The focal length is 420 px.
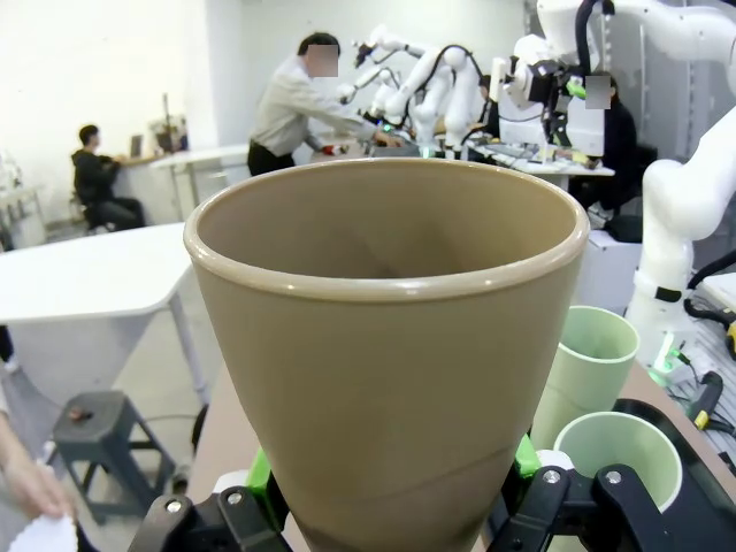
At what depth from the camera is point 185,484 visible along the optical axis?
1.252m

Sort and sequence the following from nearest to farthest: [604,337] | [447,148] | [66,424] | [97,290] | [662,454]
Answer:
[662,454], [604,337], [97,290], [66,424], [447,148]

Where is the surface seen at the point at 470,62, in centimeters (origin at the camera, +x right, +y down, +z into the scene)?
(48.0, -101.9, 171.9)

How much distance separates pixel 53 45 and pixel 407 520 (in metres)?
4.968

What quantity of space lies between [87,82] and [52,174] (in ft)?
3.494

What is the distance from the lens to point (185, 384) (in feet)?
5.835

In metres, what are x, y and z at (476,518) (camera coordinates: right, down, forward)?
(0.028, 0.060, 0.093)

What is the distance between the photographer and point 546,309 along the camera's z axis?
0.060m

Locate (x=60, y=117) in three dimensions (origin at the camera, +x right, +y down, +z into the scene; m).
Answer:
(-3.164, -1.698, 3.240)

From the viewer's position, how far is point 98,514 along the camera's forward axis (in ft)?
3.357

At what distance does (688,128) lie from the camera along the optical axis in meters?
2.429

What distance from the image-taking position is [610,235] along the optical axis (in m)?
1.991

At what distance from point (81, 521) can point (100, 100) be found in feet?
12.538

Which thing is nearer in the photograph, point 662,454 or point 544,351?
point 544,351

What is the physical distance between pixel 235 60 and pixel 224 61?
27.8 centimetres

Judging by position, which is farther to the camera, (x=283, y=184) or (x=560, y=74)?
(x=560, y=74)

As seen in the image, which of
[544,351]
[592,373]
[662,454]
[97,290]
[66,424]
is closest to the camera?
[544,351]

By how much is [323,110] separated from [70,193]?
3417 millimetres

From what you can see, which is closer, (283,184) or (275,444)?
(275,444)

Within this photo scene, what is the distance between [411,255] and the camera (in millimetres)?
124

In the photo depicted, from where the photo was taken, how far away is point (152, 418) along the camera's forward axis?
61.88 inches

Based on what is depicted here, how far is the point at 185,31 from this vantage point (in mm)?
2749
